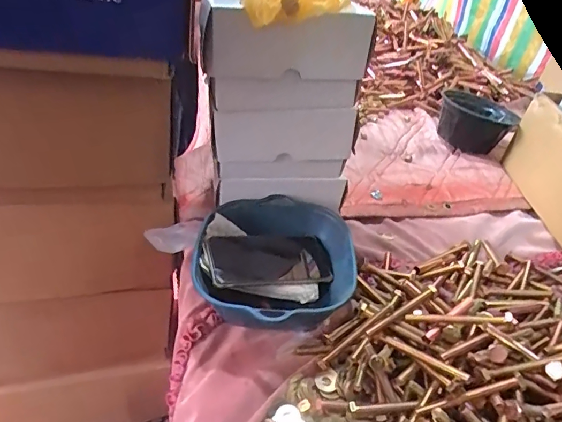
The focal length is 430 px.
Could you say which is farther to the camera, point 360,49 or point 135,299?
point 135,299

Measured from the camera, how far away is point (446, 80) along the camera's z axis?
101.5 centimetres

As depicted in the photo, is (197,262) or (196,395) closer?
(196,395)

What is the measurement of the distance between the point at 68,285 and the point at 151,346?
211 millimetres

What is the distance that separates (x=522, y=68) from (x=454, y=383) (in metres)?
1.16

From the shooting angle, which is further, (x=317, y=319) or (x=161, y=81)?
(x=317, y=319)

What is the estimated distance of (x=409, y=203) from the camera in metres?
0.72

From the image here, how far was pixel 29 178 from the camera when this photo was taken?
0.46m

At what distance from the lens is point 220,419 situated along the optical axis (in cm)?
42.6

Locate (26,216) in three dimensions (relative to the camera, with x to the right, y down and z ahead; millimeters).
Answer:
(-296, 6, 498)

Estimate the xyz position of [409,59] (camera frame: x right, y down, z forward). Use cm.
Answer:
(31.6, -37.3, 105.5)

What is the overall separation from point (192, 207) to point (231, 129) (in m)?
0.18

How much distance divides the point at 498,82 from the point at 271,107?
2.649 ft

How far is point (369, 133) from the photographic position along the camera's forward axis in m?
0.88

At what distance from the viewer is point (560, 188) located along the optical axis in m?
0.69

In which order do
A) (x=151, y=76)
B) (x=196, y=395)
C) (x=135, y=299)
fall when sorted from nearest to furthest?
(x=151, y=76) → (x=196, y=395) → (x=135, y=299)

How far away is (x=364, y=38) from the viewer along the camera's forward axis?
0.47 metres

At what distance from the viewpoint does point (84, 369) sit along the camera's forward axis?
703 millimetres

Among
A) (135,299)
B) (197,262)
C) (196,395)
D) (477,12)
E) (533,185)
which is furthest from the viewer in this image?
(477,12)

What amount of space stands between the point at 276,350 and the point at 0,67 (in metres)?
0.38

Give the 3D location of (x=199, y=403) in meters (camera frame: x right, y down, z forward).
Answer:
(-0.084, 0.199, 0.443)

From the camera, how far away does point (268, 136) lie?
1.718 ft

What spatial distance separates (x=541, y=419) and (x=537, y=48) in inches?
44.42
